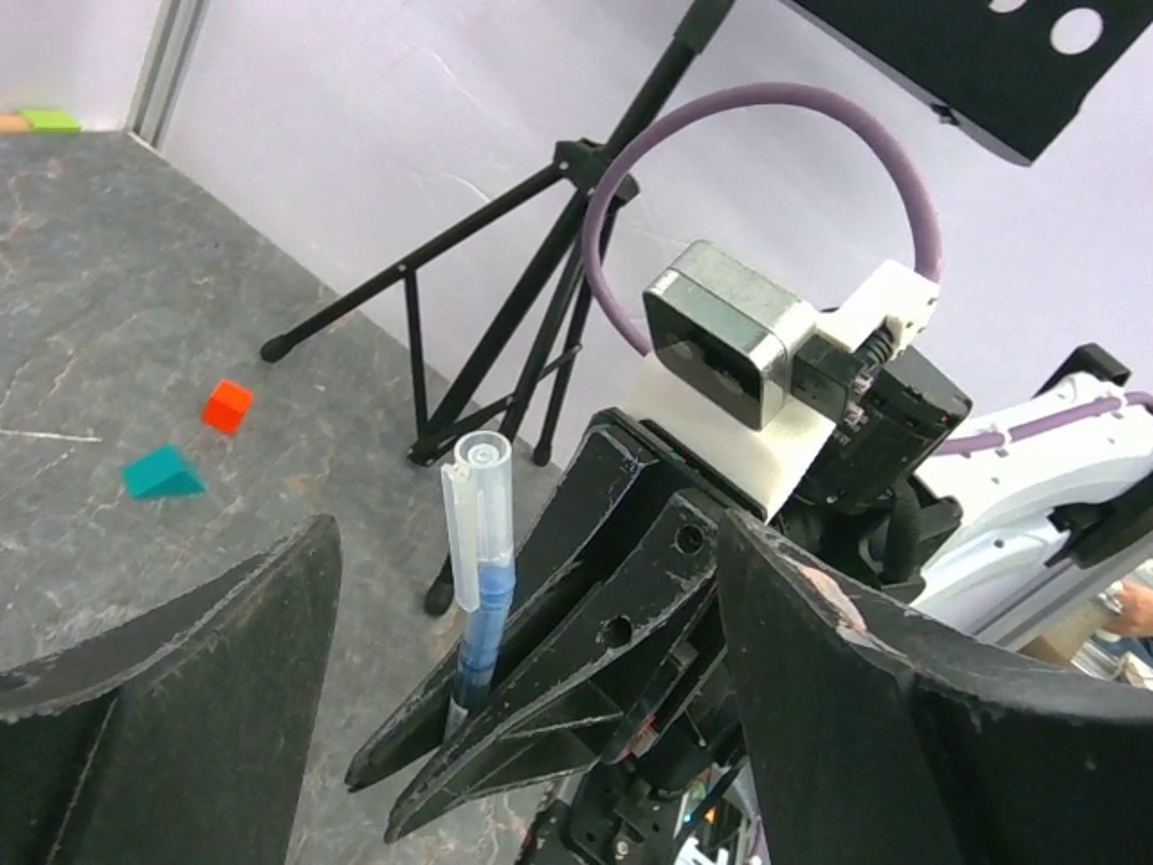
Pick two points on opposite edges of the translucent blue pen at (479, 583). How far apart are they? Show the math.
Real span ≈ 1.3 cm
Edge pixels: (454, 583), (514, 583)
Apparent span = 514 − 454 = 60 px
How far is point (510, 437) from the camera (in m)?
0.534
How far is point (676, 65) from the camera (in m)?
0.484
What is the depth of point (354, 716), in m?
0.459
